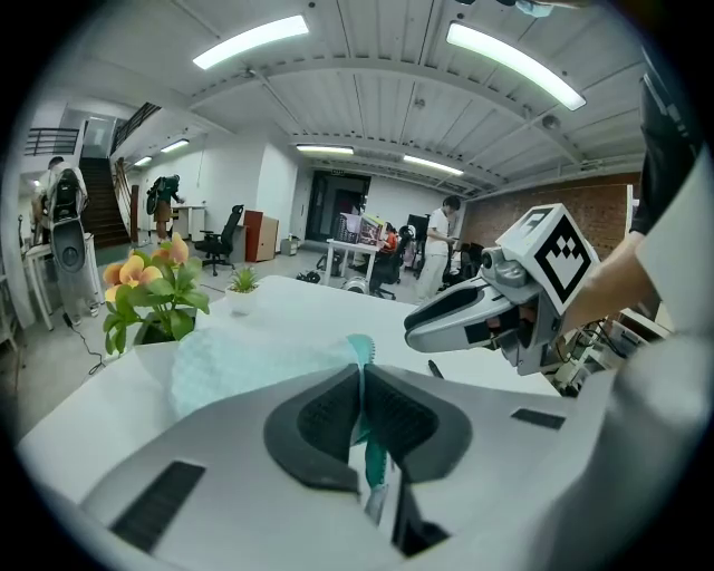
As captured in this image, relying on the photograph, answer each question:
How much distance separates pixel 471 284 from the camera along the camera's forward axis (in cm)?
17.9

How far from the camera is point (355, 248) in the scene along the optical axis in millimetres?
1814

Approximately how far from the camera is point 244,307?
0.271 meters

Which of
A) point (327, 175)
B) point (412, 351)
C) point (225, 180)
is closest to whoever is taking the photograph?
point (412, 351)

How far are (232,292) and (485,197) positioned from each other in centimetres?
505.3

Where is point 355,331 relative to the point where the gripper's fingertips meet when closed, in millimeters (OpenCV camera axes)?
(-14, 35, 198)

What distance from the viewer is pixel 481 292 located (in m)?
0.150

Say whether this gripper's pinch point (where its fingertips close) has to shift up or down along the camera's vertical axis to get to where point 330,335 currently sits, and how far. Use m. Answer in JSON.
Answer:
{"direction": "down", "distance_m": 0.035}

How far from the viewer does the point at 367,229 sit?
6.620 ft

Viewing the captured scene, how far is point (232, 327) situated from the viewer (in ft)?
0.773

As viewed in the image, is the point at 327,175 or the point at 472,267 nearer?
the point at 472,267

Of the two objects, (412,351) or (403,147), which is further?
(403,147)

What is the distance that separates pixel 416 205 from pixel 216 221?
498.9 centimetres

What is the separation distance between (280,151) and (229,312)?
406.0cm

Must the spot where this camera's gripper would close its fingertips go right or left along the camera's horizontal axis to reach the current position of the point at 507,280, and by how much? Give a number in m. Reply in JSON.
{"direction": "right", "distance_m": 0.128}

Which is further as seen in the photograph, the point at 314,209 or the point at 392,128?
the point at 314,209

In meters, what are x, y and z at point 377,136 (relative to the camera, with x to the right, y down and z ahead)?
(0.374, -2.870, 2.630)

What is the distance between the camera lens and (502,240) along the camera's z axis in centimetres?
15.2

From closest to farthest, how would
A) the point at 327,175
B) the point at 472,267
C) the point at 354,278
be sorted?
1. the point at 354,278
2. the point at 472,267
3. the point at 327,175

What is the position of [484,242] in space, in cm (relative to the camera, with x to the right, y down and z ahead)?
(290.1, -96.8, 328.3)

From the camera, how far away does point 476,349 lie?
1.002ft

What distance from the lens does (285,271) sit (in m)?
2.854

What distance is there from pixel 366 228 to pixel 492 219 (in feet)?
10.553

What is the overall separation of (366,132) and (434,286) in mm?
3052

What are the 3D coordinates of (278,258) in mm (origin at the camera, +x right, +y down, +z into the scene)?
(-1815, -602, 3593)

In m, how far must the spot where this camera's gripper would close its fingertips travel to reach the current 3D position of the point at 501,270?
0.149

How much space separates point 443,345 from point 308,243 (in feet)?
17.348
